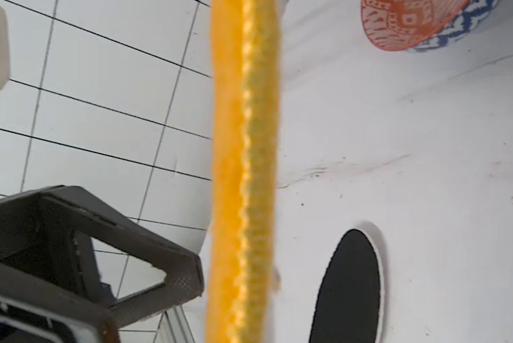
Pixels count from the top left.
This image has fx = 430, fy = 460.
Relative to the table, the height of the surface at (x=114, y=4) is 202 mm.
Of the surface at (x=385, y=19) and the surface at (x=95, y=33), the surface at (x=385, y=19) is lower.
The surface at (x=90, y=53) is 217 mm above the table.
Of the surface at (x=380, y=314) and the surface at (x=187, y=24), the surface at (x=187, y=24) is higher.
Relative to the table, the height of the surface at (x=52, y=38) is 265 mm.
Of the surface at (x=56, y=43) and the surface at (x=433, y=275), the surface at (x=433, y=275) is lower.
